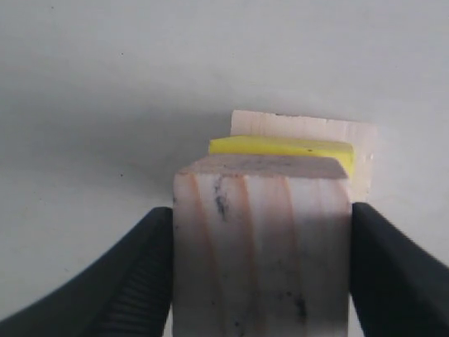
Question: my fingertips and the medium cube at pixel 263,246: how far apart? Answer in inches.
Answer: 0.4 inches

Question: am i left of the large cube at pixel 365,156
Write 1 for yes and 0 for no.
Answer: 1

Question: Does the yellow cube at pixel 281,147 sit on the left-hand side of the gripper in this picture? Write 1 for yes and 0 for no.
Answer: 0

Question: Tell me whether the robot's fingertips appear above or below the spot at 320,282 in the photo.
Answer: above

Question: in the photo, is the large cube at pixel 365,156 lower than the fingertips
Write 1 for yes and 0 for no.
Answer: 0

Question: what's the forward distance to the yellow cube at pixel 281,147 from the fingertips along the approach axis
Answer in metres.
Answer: 0.054 metres

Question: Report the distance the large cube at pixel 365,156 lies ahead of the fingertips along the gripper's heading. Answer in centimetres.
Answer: 9.4 centimetres

